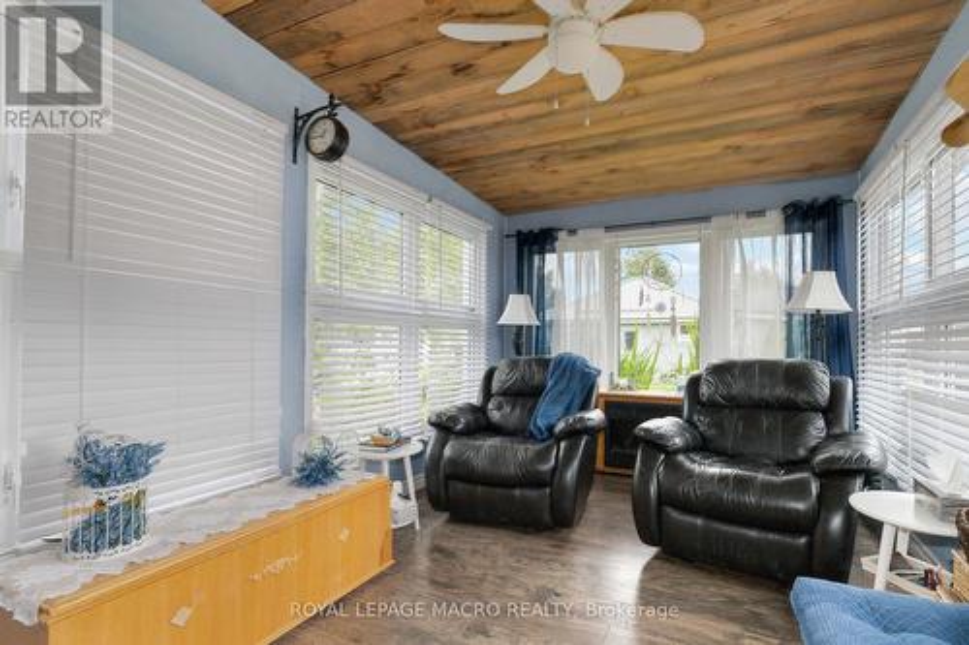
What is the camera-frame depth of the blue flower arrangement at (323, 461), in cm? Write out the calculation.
Edges: (295, 461), (347, 461)
Real size parallel to the image plane: about 22.9 cm
Size in pixels = 347 - 295 = 52 px
Focal length: about 510 px
Depth = focal length * real size / size in pixels = 510 * 22.9 / 52 = 224.6 cm
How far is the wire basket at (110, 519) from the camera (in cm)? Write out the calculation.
Edges: (63, 519), (148, 519)
Real size parallel to the image plane: about 24.4 cm
Size in pixels = 148 - 63 = 85 px
Depth = focal length * real size / size in pixels = 510 * 24.4 / 85 = 146.4 cm
